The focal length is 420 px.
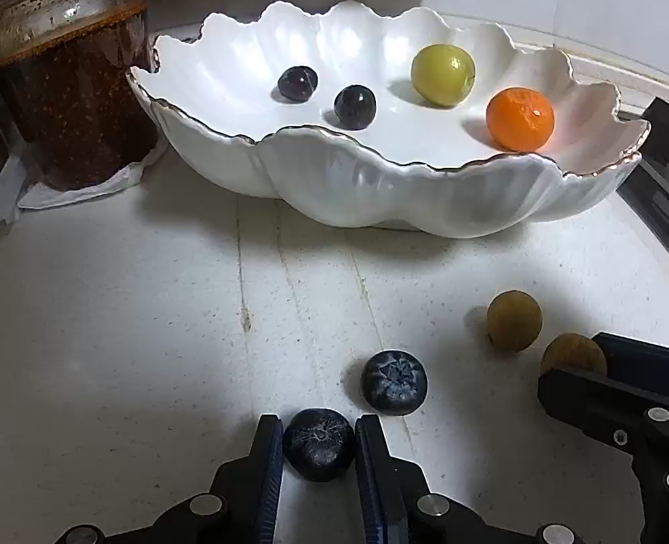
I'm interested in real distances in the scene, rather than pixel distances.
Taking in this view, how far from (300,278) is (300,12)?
24.9cm

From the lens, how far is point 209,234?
0.192m

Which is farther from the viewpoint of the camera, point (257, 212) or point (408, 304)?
point (257, 212)

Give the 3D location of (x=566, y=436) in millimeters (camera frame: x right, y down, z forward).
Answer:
(85, 56, 124)

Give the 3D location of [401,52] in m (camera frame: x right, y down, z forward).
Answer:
(0.057, -0.188, 0.314)

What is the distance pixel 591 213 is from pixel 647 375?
13.8 centimetres

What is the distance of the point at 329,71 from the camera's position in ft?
0.999

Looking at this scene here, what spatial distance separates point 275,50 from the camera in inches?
11.22

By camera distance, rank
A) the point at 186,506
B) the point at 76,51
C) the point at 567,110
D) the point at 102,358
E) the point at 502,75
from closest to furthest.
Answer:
the point at 186,506 < the point at 102,358 < the point at 76,51 < the point at 567,110 < the point at 502,75

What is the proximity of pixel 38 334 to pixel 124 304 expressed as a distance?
0.149 ft

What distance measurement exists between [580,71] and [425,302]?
1.344ft

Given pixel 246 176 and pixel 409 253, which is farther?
pixel 409 253

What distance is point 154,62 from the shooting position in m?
0.204

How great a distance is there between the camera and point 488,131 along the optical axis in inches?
10.27

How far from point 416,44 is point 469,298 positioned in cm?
25.1

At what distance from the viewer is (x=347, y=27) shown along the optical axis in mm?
307

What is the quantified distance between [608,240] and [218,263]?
213 millimetres

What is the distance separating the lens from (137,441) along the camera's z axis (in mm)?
120

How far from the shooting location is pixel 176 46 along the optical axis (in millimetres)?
221

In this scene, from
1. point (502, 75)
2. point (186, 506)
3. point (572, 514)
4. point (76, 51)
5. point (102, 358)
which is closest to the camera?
point (186, 506)

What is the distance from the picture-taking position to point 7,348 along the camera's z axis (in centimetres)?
14.3

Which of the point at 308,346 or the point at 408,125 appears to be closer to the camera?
the point at 308,346

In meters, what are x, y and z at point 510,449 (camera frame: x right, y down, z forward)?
(0.060, 0.058, 0.122)
